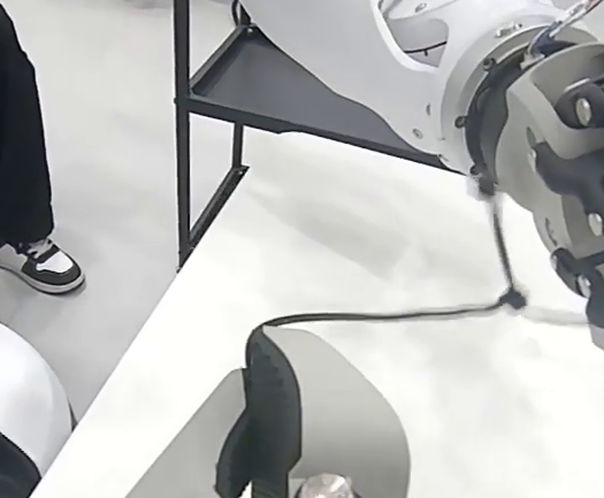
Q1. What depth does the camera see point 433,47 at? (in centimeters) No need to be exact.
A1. 30

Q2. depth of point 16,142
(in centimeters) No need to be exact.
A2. 99

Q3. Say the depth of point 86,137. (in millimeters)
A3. 1567

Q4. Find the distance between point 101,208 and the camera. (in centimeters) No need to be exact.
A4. 136

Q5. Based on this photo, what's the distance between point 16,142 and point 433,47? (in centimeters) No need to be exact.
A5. 91

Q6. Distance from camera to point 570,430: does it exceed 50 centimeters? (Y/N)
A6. N

